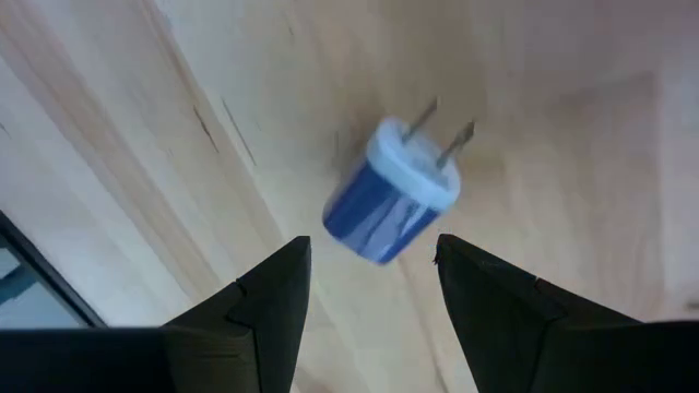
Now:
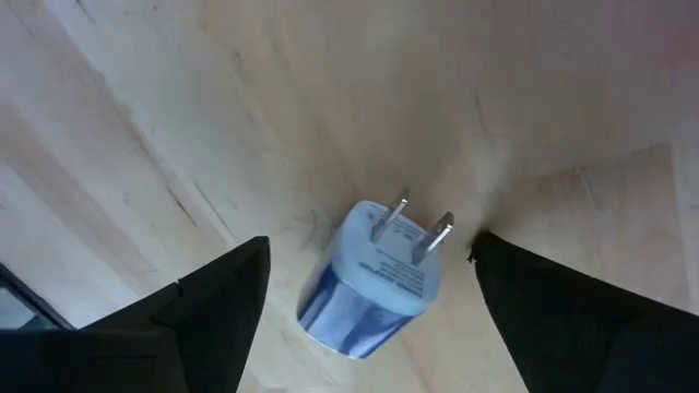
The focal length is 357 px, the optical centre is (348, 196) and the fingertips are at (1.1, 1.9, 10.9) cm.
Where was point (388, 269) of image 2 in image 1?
[419, 167]
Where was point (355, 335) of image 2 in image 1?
[380, 235]
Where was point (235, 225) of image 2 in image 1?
[255, 146]
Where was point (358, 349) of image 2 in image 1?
[380, 253]
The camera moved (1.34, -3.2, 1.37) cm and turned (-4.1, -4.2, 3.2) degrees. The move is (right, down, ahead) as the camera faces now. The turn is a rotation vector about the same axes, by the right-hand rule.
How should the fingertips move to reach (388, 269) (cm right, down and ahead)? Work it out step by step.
In image 1: (419, 167)
Lens distortion: small
Corrected for the turn = (419, 167) rotated by (4.1, 4.2, -3.2) degrees = (445, 136)
Shift in y = 136 - 269 = -133 px
Pixels from centre = 136 - 196 = -60 px
Depth = (focal length × move down - pixels from centre × move ahead) / shift = (357 × (-3.2) - (-60) × 1.37) / (-133) = (-1142.4 - (-82.2)) / (-133) = -1060.2 / (-133) = 8.0 cm
Right of the camera = (x - centre x) × depth / focal length = (388 - 348) × 8.0 / 357 = 0.9 cm
Down from the camera = (y - centre y) × depth / focal length = (269 - 196) × 8.0 / 357 = 1.6 cm
From the fingertips = (right, down, depth) - fingertips = (0.9, 1.6, 8.0) - (1.1, 1.9, 10.9) = (-0.2, -0.3, -2.9) cm
Is that point where the fingertips would close? maybe
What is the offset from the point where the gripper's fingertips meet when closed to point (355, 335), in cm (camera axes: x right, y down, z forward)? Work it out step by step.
In image 1: (380, 235)
Lens distortion: small
Corrected for the turn = (380, 235) rotated by (4.1, 4.2, -3.2) degrees = (408, 207)
Shift in y = 207 - 335 = -128 px
Pixels from centre = 207 - 196 = 11 px
Depth = (focal length × move down - pixels from centre × move ahead) / shift = (357 × (-3.2) - 11 × 1.37) / (-128) = (-1142.4 - 15.07) / (-128) = -1157.47 / (-128) = 9.0 cm
Right of the camera = (x - centre x) × depth / focal length = (355 - 348) × 9.0 / 357 = 0.2 cm
Down from the camera = (y - centre y) × depth / focal length = (335 - 196) × 9.0 / 357 = 3.5 cm
From the fingertips = (right, down, depth) - fingertips = (0.2, 3.5, 9.0) - (1.1, 1.9, 10.9) = (-0.9, 1.6, -1.9) cm
Is that point where the fingertips would close? yes
